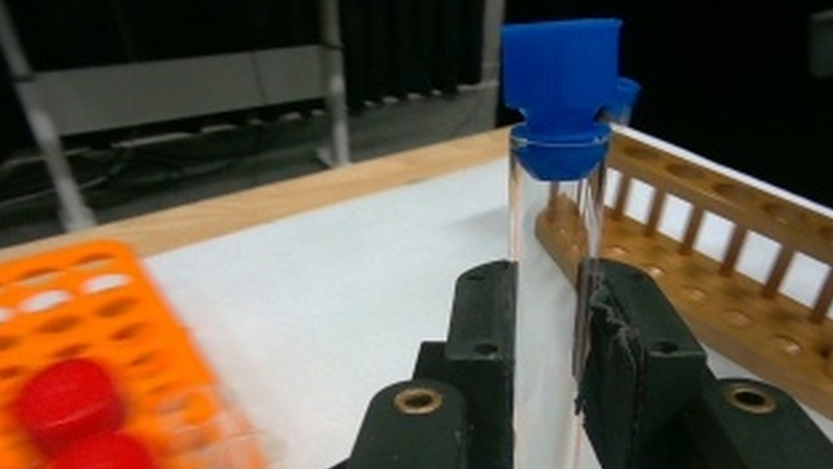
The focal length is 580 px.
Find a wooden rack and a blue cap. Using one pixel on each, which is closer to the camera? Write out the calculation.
Wooden rack: pixel (818, 355), depth: about 31.7 cm
Blue cap: pixel (560, 54), depth: about 6.4 cm
Compare the depths: 6.4 < 31.7
Closer: blue cap
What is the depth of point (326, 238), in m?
0.402
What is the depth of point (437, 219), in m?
0.436
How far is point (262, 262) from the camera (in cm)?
37.2
